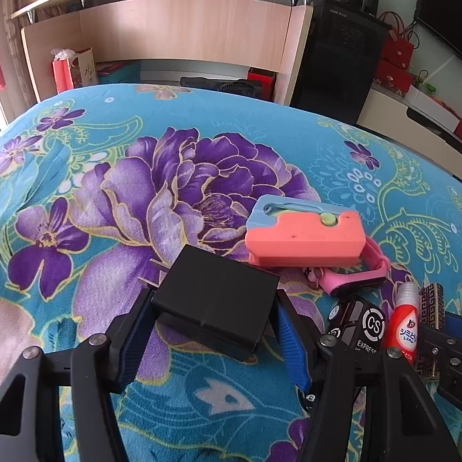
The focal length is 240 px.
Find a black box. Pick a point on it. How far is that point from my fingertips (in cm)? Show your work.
Where the fingertips would meet: at (210, 292), depth ≈ 13.1 cm
Black box: at (217, 300), depth ≈ 10.1 cm
Forward = object depth - fingertip depth = 10.1 - 13.1 = -3.0 cm
Right of the fingertips ≈ 0.3 cm
Down from the fingertips ≈ -0.4 cm
Total distance = sqrt(forward^2 + right^2 + down^2) = sqrt((-3.0)^2 + 0.3^2 + (-0.4)^2) = 3.0 cm
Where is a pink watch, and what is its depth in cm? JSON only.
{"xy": [338, 285], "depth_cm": 12.2}
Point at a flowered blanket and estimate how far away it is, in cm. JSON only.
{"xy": [103, 179], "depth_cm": 17.3}
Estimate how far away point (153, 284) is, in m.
0.13
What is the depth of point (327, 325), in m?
0.12
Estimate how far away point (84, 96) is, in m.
0.27
